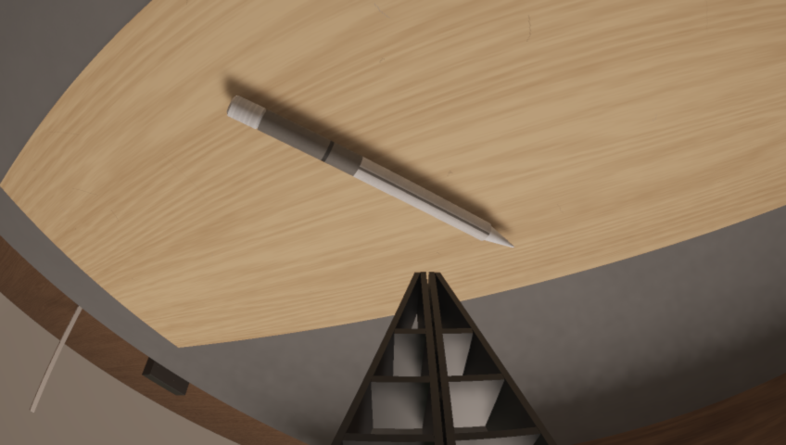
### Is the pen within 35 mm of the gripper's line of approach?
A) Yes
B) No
A

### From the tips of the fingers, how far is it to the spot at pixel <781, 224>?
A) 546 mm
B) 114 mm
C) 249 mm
C

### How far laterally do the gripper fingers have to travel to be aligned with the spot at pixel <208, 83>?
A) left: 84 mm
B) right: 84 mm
A

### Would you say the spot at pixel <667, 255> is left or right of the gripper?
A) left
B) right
B

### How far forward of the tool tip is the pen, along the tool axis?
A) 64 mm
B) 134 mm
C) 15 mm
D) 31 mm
A

